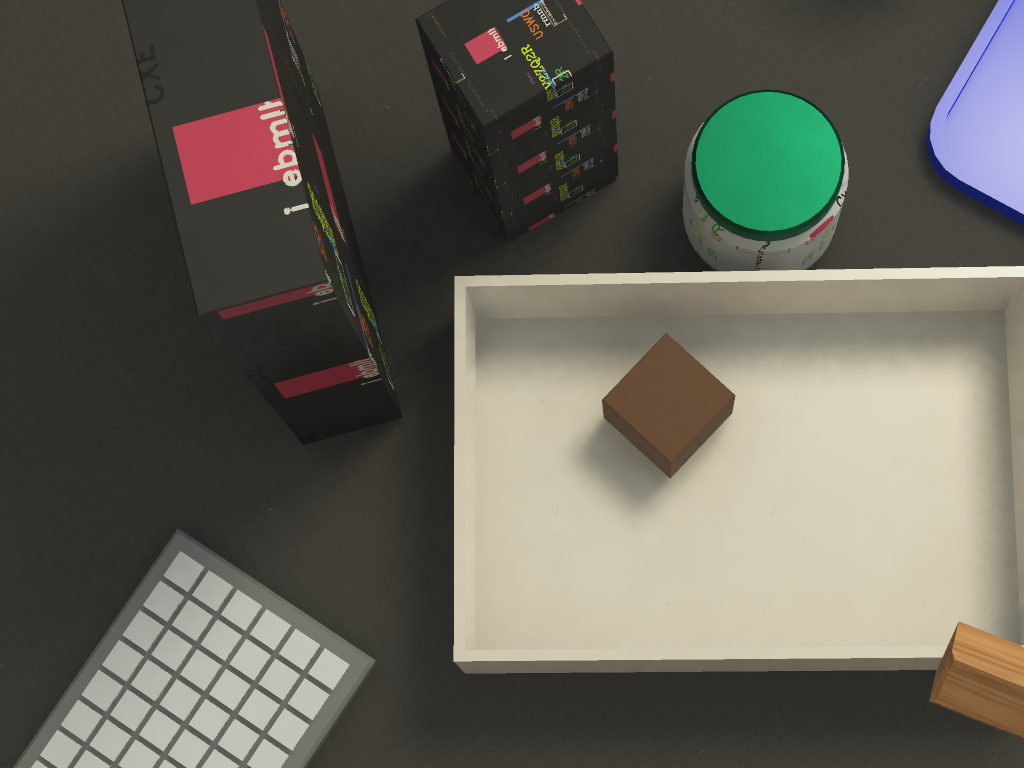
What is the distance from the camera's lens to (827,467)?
122.3 centimetres

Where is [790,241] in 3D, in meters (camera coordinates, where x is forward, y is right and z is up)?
(1.173, 0.144, 0.074)

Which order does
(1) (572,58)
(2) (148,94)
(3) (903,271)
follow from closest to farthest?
(2) (148,94), (1) (572,58), (3) (903,271)

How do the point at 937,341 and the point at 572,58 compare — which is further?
the point at 937,341

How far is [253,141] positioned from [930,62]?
465 millimetres

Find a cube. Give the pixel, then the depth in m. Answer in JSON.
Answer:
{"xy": [668, 405], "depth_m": 1.185}

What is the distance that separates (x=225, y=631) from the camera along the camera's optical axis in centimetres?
120.9

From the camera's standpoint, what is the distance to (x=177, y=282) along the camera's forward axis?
126.9cm

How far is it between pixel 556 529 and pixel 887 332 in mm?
210

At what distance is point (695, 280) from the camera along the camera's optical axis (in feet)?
3.853

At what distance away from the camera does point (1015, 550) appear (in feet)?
3.962

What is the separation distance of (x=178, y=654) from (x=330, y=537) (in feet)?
0.337

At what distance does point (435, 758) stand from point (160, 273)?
0.311m

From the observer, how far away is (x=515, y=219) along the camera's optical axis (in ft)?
4.026

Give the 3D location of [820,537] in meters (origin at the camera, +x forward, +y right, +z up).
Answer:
(1.215, 0.165, -0.082)

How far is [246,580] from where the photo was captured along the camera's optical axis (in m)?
1.217

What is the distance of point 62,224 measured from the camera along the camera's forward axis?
128.0cm

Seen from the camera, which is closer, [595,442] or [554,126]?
[554,126]
